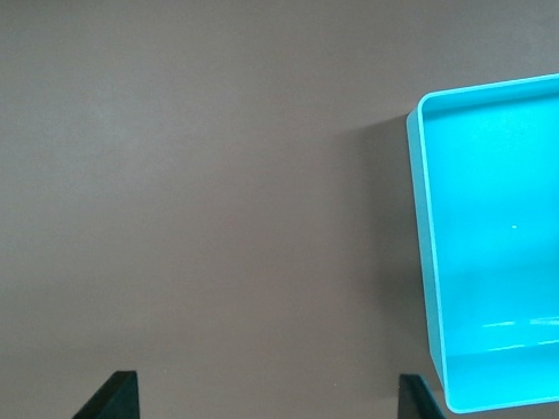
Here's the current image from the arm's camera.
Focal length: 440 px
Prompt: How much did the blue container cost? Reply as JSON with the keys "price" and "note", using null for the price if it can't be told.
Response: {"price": null, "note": "The photo doesn't show what the container cost."}

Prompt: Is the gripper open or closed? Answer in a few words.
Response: It is open.

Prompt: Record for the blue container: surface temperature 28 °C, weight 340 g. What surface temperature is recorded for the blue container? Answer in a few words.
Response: 28 °C

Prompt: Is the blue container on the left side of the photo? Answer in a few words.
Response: No, it's on the right.

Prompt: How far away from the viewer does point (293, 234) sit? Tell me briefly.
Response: Roughly 52.2cm.

